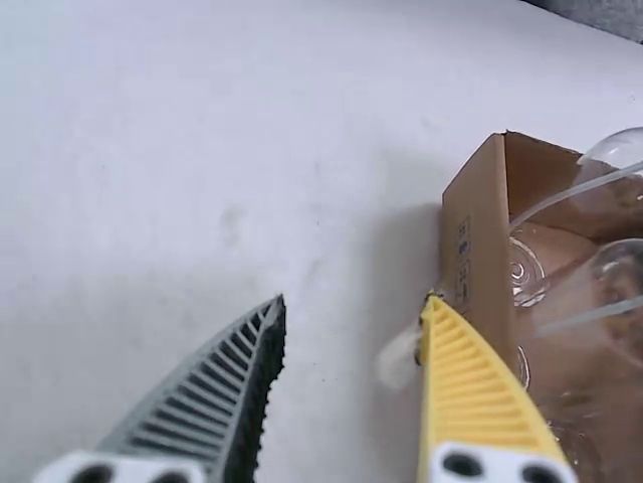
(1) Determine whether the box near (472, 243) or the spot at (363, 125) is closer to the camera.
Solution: the box near (472, 243)
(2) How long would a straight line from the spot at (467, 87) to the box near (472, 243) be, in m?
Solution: about 0.146 metres
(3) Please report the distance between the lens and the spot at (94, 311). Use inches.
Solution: about 7.4 inches
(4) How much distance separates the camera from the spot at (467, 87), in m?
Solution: about 0.298 metres
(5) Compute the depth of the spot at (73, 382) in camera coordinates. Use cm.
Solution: about 17.4 centimetres
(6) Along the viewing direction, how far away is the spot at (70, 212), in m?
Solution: about 0.209 metres
